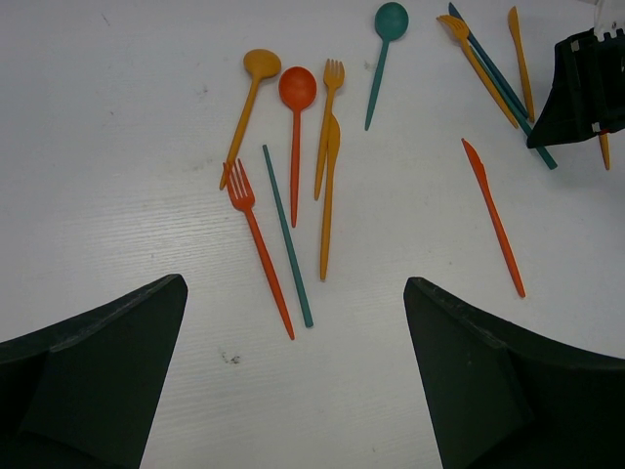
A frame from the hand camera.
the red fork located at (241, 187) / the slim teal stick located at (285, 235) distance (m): 0.06
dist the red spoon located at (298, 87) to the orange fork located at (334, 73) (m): 0.05
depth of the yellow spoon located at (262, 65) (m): 0.40
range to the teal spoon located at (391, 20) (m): 0.45
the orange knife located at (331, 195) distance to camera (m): 0.39
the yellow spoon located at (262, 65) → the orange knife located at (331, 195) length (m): 0.16
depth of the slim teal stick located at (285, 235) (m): 0.37
